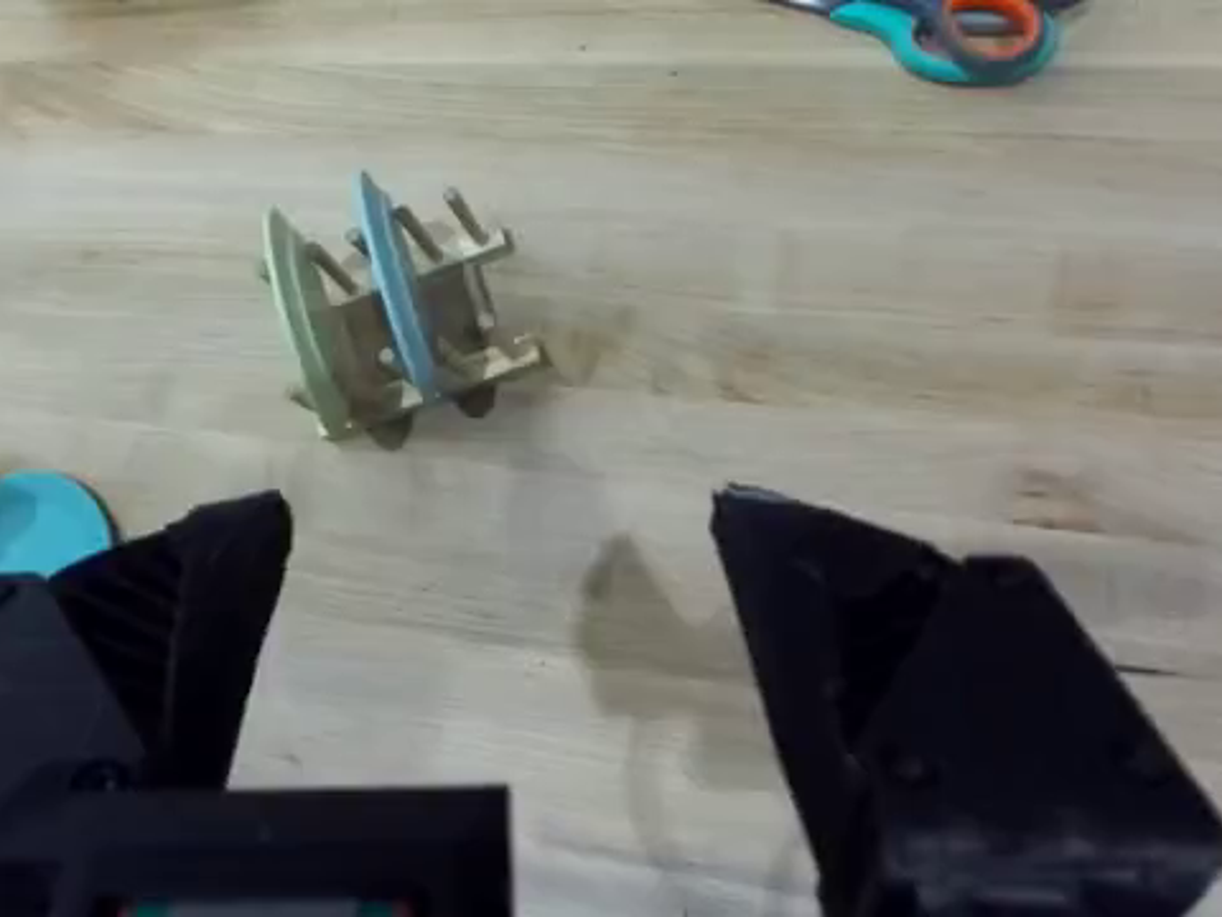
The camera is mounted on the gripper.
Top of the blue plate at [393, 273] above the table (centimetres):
11.4
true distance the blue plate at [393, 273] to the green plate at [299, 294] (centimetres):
4.6
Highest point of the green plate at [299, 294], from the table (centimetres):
11.7
